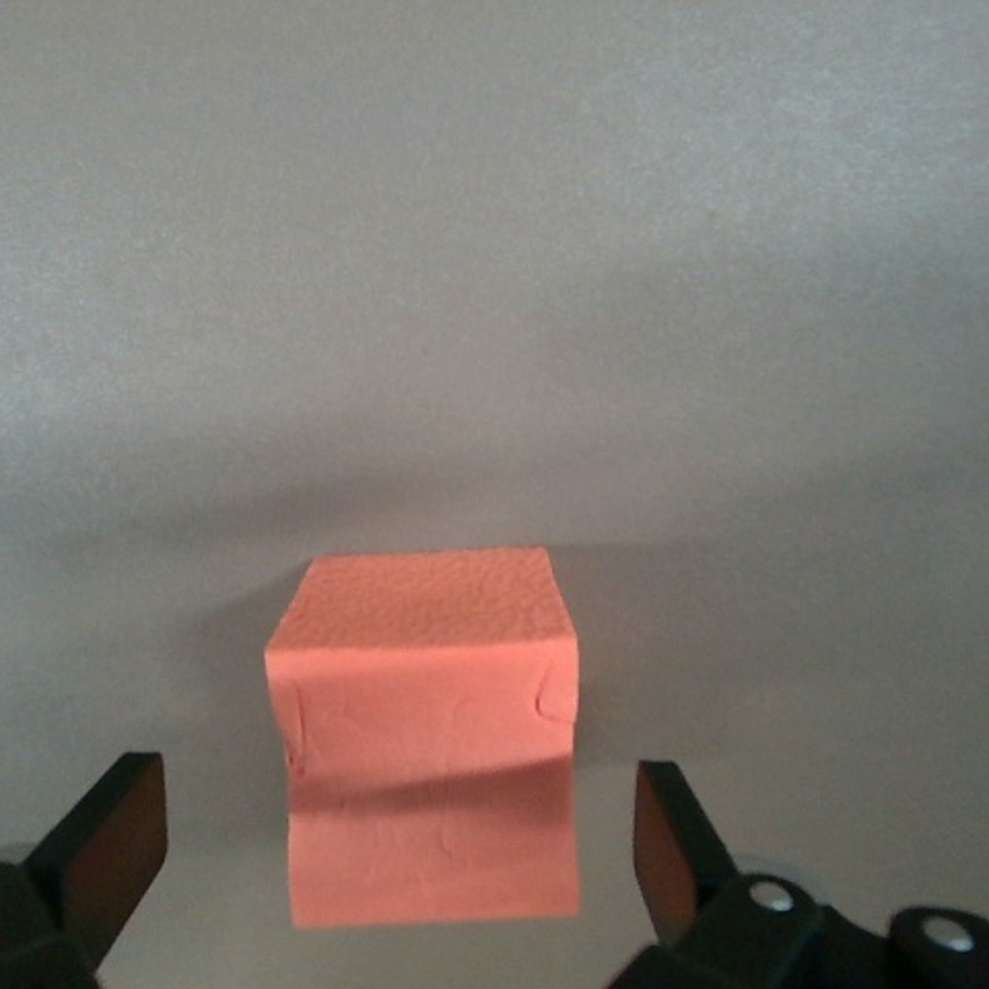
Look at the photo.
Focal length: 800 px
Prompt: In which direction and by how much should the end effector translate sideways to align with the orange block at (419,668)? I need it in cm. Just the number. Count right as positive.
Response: +0.4

